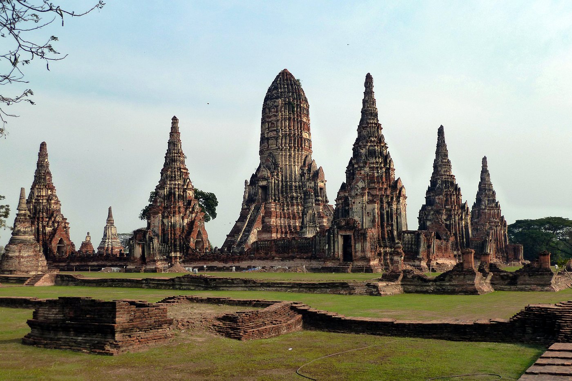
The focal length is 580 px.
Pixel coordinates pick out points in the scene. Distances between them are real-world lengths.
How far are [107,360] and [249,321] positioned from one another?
345 centimetres

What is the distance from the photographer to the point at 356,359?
10039 mm

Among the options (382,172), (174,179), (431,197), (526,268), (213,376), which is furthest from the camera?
(431,197)

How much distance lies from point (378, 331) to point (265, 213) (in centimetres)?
4158

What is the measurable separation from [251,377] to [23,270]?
38.4 meters

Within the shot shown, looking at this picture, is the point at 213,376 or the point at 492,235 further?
the point at 492,235

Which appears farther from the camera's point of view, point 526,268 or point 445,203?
point 445,203

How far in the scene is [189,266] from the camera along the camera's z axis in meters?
45.6

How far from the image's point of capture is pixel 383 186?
4150cm

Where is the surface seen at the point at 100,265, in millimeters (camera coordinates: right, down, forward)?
(-15590, 6277, 48594)

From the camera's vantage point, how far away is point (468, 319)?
13648 mm

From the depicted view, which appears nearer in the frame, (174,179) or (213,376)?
(213,376)

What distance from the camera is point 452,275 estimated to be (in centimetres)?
2203

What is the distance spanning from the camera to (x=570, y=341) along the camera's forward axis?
10.3 meters

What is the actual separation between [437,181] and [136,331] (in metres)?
52.6

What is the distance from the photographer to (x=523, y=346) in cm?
1098

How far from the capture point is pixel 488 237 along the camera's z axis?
5856cm

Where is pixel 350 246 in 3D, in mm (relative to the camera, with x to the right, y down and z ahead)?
(4440, 3810, 39688)

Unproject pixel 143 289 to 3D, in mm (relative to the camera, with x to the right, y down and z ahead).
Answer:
(-6433, 4473, 26078)

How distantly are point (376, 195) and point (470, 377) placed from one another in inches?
1297

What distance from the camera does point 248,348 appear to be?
11008 millimetres

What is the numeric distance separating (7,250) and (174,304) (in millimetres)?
31234

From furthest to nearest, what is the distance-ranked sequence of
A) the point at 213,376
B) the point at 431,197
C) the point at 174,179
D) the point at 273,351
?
the point at 431,197, the point at 174,179, the point at 273,351, the point at 213,376
